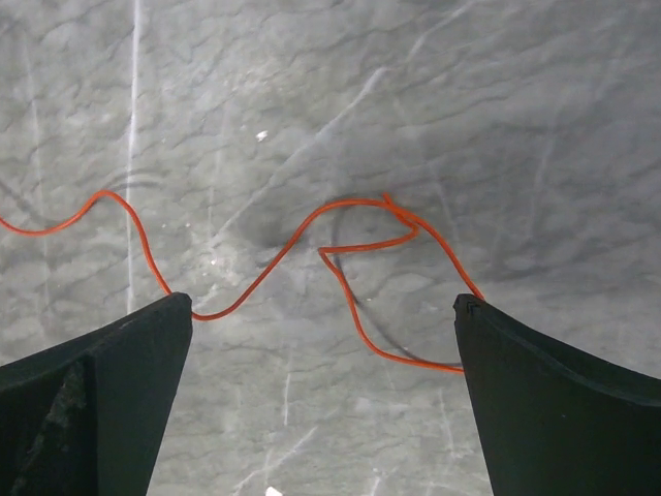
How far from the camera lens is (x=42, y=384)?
0.076 meters

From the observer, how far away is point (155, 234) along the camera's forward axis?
0.596 feet

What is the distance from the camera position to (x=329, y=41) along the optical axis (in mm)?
141

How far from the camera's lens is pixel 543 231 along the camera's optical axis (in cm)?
15.2

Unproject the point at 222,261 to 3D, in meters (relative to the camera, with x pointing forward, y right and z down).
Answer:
(0.181, -0.043, 0.006)

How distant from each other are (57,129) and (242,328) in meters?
0.106

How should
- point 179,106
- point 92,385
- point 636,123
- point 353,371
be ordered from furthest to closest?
point 353,371 > point 179,106 > point 636,123 > point 92,385

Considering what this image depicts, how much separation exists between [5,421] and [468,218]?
0.444ft

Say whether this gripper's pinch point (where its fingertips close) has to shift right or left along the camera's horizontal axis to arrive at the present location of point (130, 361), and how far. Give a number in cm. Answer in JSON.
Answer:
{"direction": "left", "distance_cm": 4.4}

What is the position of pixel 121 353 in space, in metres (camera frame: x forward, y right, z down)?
(0.102, -0.047, 0.024)

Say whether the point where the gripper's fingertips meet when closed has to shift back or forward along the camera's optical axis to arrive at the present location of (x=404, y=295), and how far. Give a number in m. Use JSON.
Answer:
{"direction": "forward", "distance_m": 0.022}

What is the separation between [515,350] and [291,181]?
0.097 metres

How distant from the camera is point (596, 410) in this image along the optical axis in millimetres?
66

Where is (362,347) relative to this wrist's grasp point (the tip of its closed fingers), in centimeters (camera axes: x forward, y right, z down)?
(3.5, 1.6, 2.3)

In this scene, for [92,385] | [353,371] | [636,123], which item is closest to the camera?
[92,385]

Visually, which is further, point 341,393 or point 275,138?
point 341,393

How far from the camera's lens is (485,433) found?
118 millimetres

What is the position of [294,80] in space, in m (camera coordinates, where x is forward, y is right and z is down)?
(0.148, -0.012, -0.055)

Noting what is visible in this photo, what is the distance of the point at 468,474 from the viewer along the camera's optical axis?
0.202 m

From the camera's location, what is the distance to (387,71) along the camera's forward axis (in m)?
0.141

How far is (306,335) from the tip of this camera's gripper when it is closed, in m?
0.043

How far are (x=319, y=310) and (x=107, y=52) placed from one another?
12.1 centimetres

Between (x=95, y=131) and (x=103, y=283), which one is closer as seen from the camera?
(x=95, y=131)

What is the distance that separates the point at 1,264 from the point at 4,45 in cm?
9.6

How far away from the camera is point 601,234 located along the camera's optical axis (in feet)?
0.486

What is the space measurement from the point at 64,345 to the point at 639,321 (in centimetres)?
18.0

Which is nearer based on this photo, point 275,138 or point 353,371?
point 275,138
